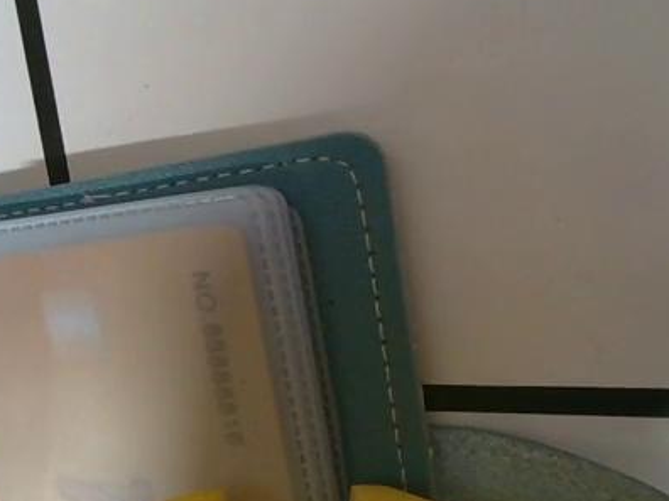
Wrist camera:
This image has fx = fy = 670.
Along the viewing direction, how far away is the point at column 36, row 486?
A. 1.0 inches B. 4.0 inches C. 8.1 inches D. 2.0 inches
B
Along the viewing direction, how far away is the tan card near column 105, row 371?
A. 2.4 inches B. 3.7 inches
B
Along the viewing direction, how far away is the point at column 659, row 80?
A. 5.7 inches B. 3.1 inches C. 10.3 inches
B
